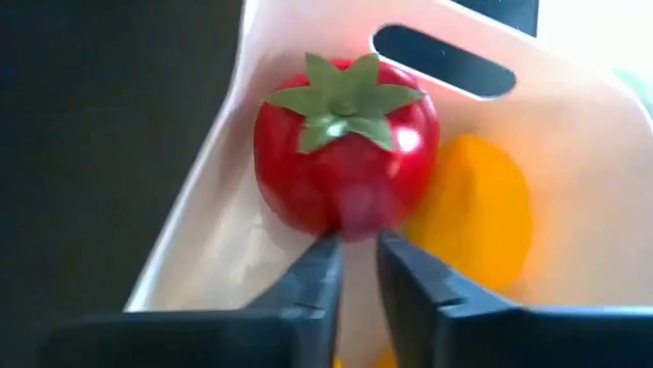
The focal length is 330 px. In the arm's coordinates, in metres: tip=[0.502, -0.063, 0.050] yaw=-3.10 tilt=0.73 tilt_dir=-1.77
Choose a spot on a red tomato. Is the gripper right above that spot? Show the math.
Red tomato: at (347, 144)
Spot straight below the gripper: (363, 241)
Gap right in the picture: about -0.009 m
Gap up in the picture: about 0.026 m
Picture right, in the arm's axes = (cos(yaw), sin(yaw)) = (cos(-3.10), sin(-3.10)) = (-0.999, -0.042)
Picture up, in the arm's axes = (-sin(yaw), cos(yaw)) = (0.042, -0.999)
Move = gap right * picture right + gap up * picture up = -0.009 * (-0.999, -0.042) + 0.026 * (0.042, -0.999) = (0.010, -0.026) m
Goal = tip + move = (0.502, -0.063) + (0.010, -0.026) = (0.512, -0.089) m
Distance to move = sqrt(0.010^2 + (-0.026)^2) = 0.028 m
Lined up (within 0.02 m)? 0.028 >= 0.02, so no
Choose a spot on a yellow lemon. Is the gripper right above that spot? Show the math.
Yellow lemon: at (474, 216)
Spot straight below the gripper: (363, 241)
Gap right in the picture: about 0.050 m
Gap up in the picture: about 0.014 m
Picture right, in the arm's axes = (cos(yaw), sin(yaw)) = (cos(-3.10), sin(-3.10)) = (-0.999, -0.042)
Picture up, in the arm's axes = (-sin(yaw), cos(yaw)) = (0.042, -0.999)
Move = gap right * picture right + gap up * picture up = 0.050 * (-0.999, -0.042) + 0.014 * (0.042, -0.999) = (-0.049, -0.016) m
Goal = tip + move = (0.502, -0.063) + (-0.049, -0.016) = (0.453, -0.079) m
Distance to move = sqrt((-0.049)^2 + (-0.016)^2) = 0.052 m
Lined up (within 0.02 m)? 0.052 >= 0.02, so no
